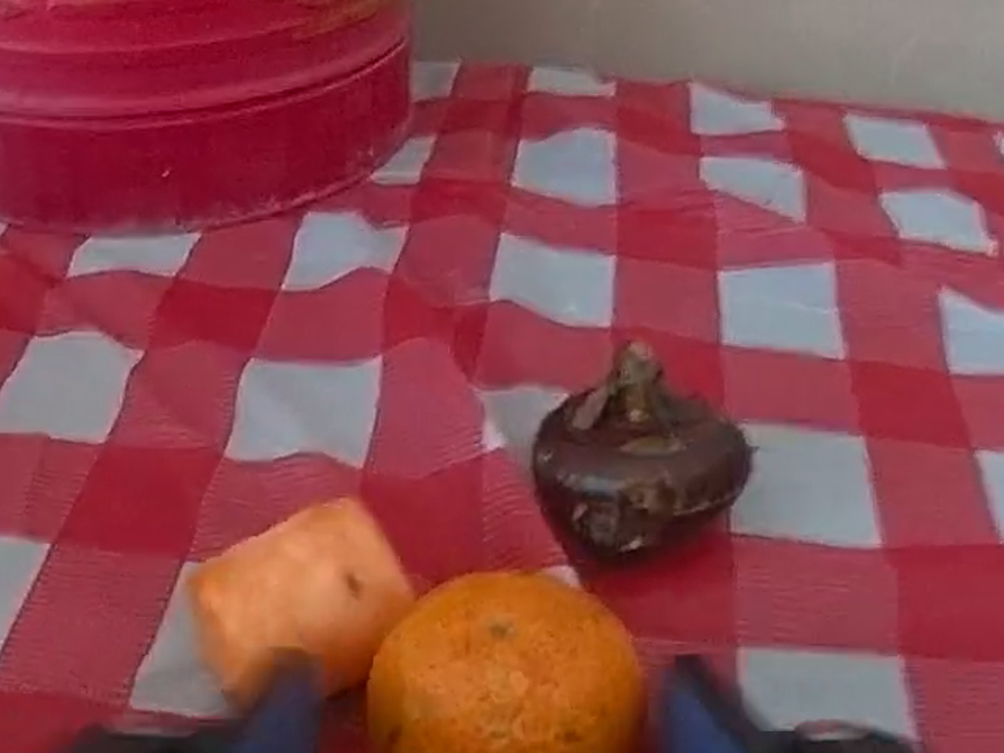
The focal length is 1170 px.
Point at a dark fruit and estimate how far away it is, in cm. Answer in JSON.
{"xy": [631, 461], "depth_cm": 19.9}
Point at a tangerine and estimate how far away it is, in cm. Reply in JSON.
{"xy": [509, 686], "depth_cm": 14.4}
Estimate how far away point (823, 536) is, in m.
0.214
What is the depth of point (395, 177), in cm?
31.7
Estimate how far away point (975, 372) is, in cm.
25.8
